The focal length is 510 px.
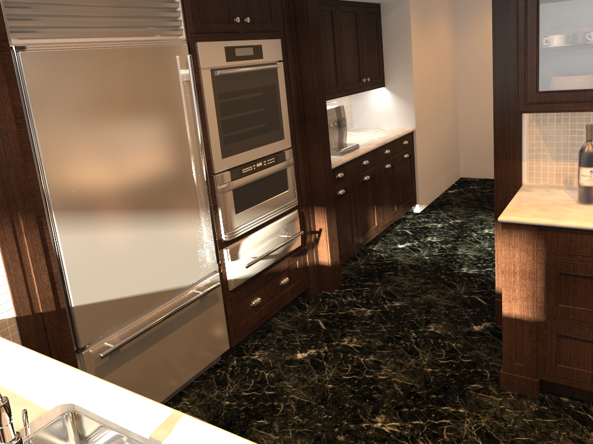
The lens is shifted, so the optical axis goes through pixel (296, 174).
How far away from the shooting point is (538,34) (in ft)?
7.83

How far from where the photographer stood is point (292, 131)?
11.2 ft

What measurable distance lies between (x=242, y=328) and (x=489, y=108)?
14.8 ft

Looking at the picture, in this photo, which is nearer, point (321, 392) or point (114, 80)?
point (114, 80)

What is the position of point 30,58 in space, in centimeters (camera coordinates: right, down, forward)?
(-100, -44, 193)

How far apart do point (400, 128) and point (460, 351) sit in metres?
2.81

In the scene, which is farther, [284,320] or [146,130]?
[284,320]

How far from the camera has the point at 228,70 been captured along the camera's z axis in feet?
9.17

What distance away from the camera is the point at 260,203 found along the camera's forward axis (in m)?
3.12

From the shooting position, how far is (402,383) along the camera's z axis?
2.68 meters

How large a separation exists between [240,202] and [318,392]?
1111mm

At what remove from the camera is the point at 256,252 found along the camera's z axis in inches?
122

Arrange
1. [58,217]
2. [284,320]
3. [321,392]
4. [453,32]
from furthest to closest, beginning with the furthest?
[453,32] → [284,320] → [321,392] → [58,217]

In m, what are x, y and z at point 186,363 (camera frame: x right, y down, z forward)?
(-0.58, 1.00, 2.68)

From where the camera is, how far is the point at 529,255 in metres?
2.34

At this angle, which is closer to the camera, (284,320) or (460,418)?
(460,418)

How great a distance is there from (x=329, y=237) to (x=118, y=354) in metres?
1.77

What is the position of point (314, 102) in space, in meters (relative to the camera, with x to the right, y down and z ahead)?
(0.12, -0.49, 3.48)

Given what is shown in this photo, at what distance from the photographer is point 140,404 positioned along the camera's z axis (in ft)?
4.15

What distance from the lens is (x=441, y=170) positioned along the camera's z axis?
235 inches

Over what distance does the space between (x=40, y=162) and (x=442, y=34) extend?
4885 mm

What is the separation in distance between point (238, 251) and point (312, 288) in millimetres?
930

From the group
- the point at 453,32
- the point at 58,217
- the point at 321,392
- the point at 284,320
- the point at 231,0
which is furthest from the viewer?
the point at 453,32
